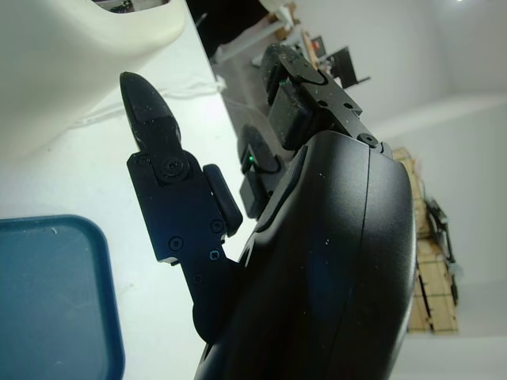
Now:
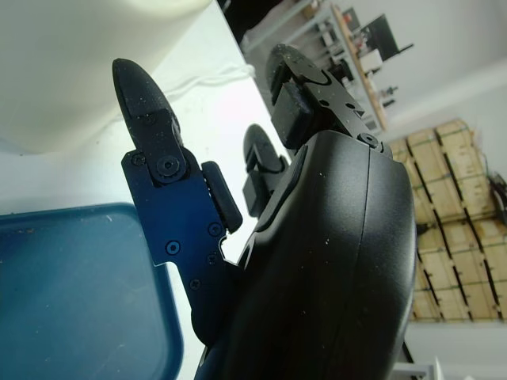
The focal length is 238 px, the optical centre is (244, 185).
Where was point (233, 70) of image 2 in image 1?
[201, 85]
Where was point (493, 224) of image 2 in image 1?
[428, 243]
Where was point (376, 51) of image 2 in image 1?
[338, 78]
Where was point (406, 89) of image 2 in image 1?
[365, 114]
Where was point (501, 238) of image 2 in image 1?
[434, 257]
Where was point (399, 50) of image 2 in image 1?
[358, 81]
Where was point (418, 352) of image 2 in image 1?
hidden
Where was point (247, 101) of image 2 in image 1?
[213, 117]
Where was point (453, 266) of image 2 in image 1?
hidden
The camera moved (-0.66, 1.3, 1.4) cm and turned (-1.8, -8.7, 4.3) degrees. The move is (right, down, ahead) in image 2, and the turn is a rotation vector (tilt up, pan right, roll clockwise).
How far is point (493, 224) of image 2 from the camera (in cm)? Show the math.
Match in image 1: (428, 243)
Lens distortion: too large to triangulate
Depth: about 191.8 cm
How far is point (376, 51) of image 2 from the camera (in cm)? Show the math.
Match in image 1: (338, 78)
Lens distortion: small
Corrected for the turn = (338, 78) rotated by (1.8, 8.7, -4.3) degrees = (375, 52)
Parallax in x = 375 - 376 = -1 px, too small to triangulate
Depth: about 219.1 cm
